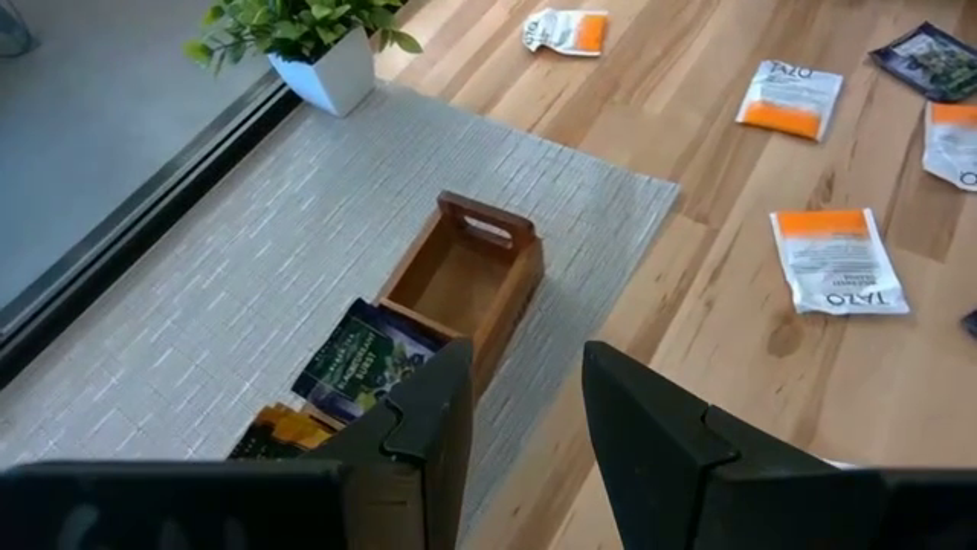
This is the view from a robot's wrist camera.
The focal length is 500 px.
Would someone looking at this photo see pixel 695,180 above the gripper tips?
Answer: Yes.
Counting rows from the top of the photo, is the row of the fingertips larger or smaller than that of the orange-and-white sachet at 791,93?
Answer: The row number is larger for the fingertips.
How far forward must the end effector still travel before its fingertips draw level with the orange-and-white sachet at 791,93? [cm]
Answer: That'd be 34.8 cm.
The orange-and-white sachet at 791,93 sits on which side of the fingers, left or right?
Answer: Right!
